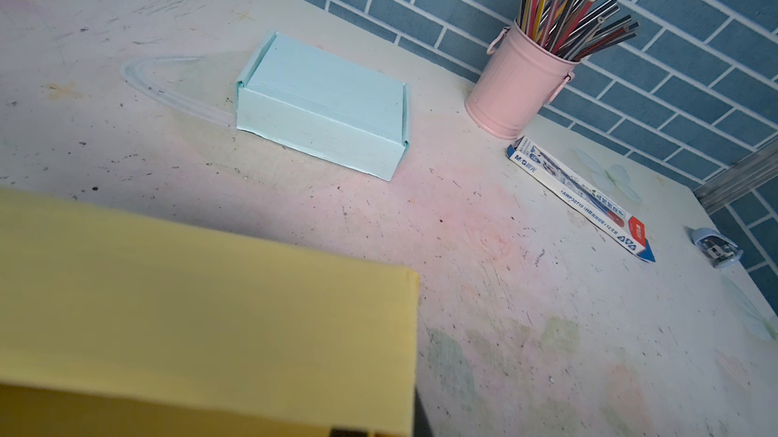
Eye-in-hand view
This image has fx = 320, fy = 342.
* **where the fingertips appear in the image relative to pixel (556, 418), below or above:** Above.
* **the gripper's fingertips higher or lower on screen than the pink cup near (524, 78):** Lower.
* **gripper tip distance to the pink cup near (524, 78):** 390 millimeters.
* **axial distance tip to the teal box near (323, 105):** 225 millimeters.
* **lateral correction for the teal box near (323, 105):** Left.
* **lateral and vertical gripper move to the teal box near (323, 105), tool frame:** Left: 44 millimeters, then up: 23 millimeters.
